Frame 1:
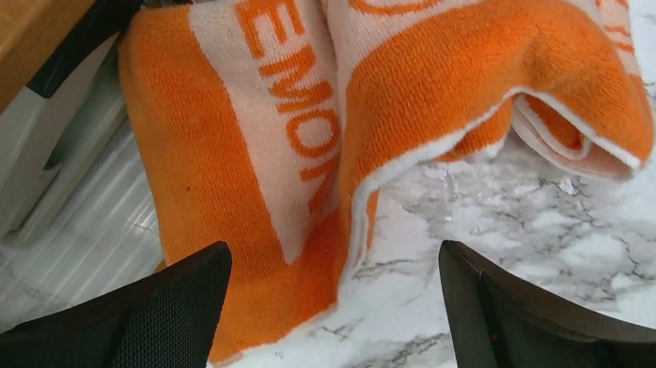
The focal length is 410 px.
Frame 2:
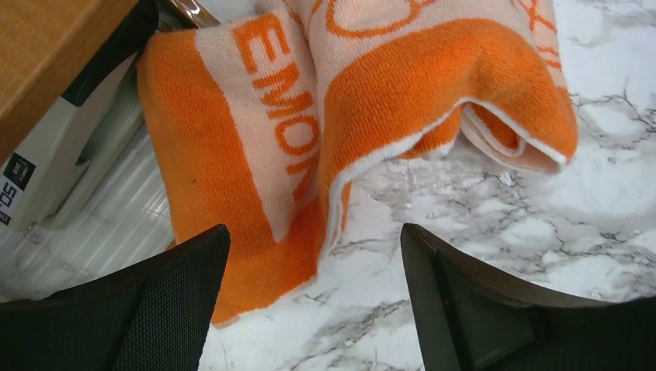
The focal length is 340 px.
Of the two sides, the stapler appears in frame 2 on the left.
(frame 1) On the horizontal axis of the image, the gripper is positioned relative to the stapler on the right.
